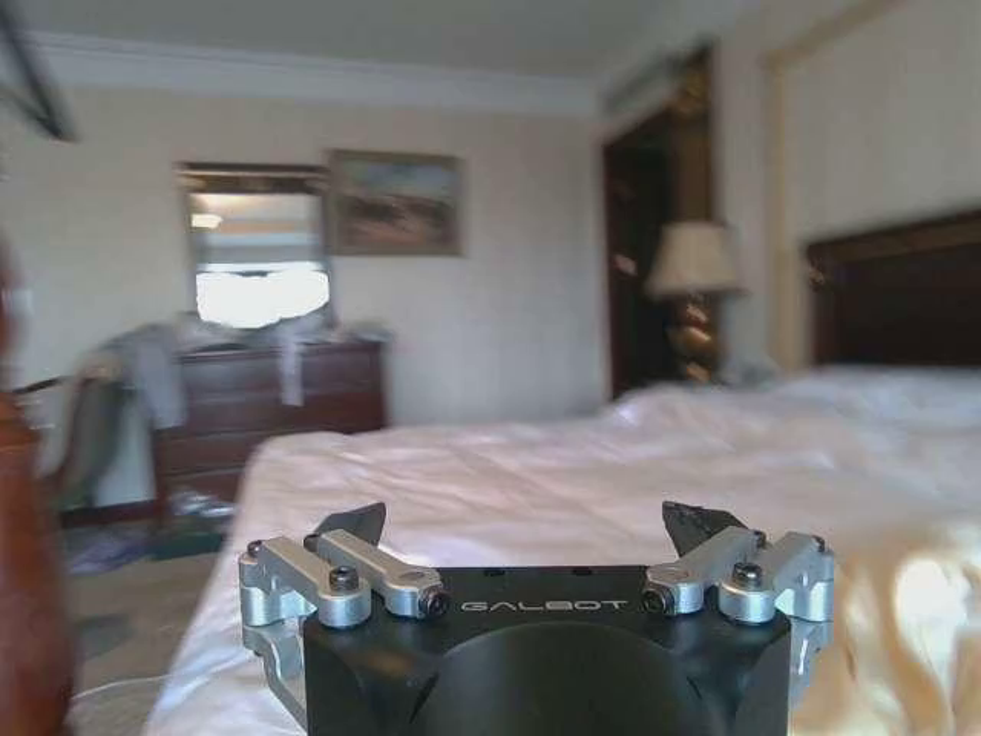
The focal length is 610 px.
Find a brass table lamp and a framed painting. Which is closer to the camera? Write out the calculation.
Brass table lamp: pixel (693, 272), depth ≈ 272.3 cm
Framed painting: pixel (396, 200), depth ≈ 367.1 cm
Comparison: 272.3 < 367.1
Closer to the camera: brass table lamp
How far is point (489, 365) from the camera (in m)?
3.916
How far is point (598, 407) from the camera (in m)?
4.178
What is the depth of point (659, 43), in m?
3.332
